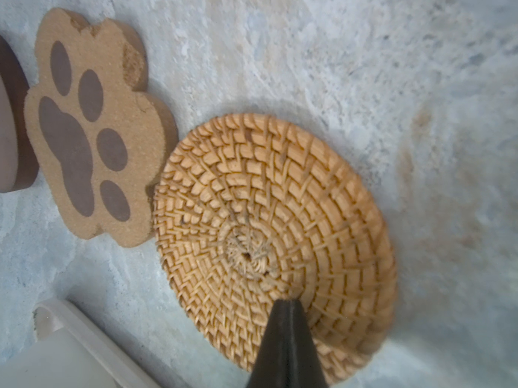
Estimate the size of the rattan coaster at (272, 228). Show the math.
Physical size: about 10.1 cm
Edges: (197, 127), (354, 371)
Size in the image = sqrt((354 - 197)^2 + (371 - 127)^2) = 290 px
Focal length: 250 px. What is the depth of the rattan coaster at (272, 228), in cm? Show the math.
Distance = focal length * physical size / size in the image = 250 * 10.1 / 290 = 8.7 cm
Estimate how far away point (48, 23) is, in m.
0.127
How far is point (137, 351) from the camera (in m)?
0.167
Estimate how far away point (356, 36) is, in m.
0.074
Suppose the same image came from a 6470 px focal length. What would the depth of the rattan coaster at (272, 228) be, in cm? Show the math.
Distance = focal length * physical size / size in the image = 6470 * 10.1 / 290 = 225.3 cm
